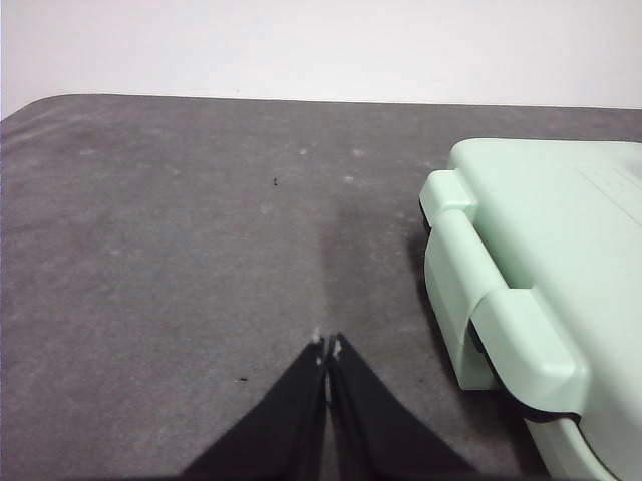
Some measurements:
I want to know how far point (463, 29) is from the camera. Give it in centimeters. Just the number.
64.5
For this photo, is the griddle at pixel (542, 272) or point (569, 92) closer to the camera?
griddle at pixel (542, 272)
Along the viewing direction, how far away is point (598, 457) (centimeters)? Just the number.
16.2
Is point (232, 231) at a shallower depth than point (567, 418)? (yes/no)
no
